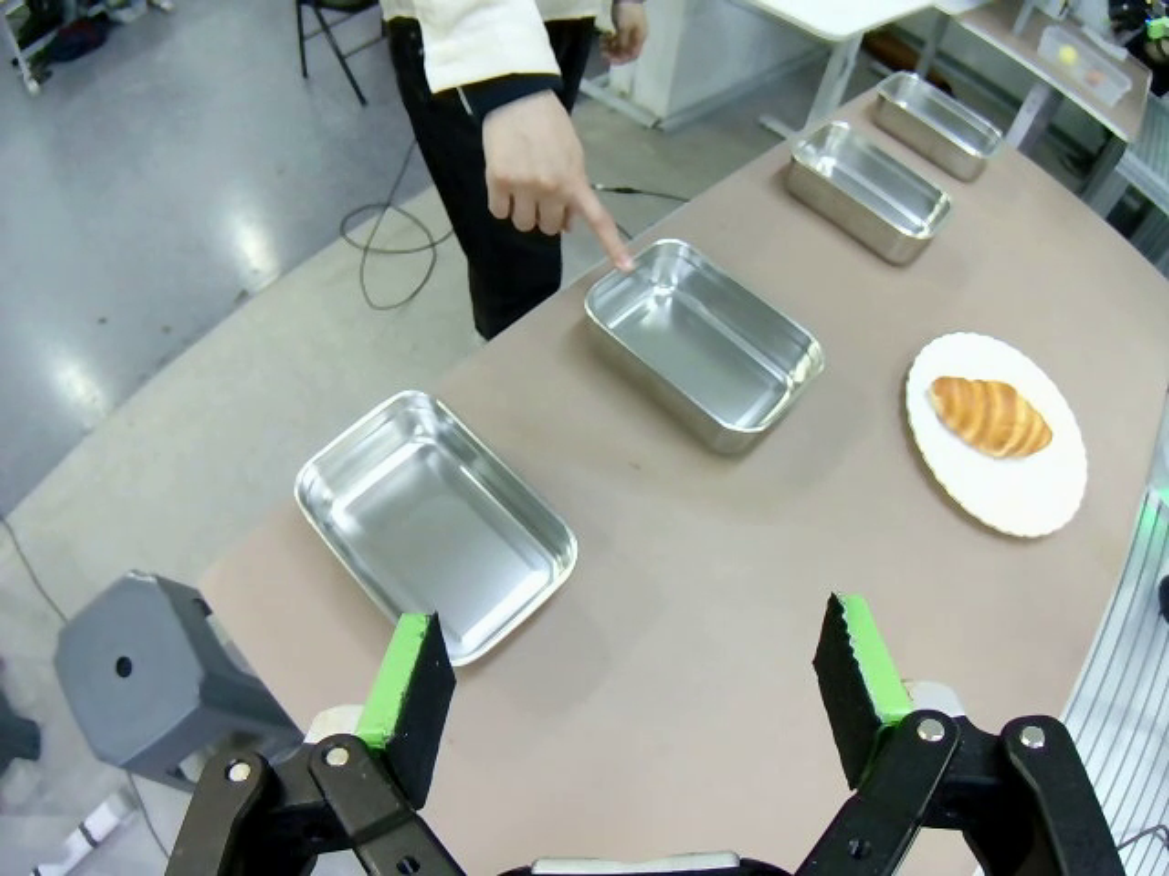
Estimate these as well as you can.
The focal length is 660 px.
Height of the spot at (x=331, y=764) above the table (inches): 14
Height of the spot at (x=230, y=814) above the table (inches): 14
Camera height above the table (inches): 18
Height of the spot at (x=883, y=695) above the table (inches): 14
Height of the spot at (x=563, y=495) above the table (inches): 0
